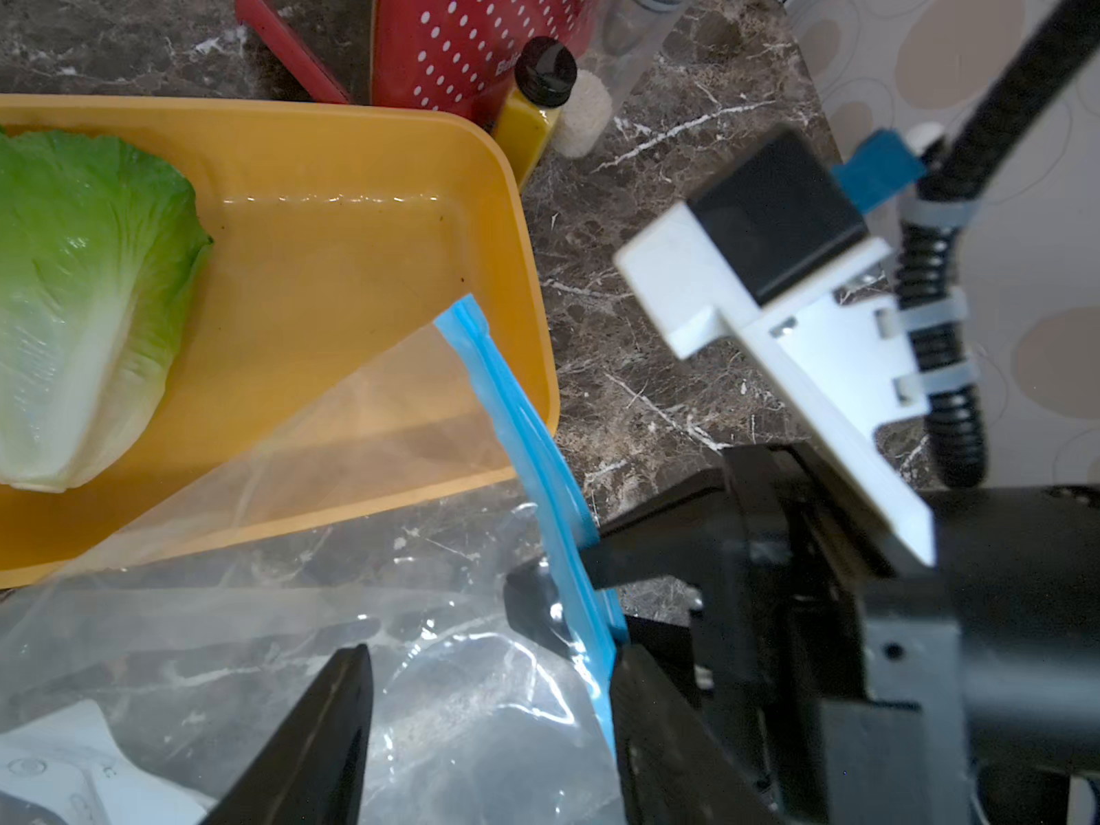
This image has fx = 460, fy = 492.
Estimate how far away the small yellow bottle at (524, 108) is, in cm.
32.9
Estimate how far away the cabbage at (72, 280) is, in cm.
22.2
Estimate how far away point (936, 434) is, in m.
0.11
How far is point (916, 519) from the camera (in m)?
0.09
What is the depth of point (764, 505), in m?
0.12
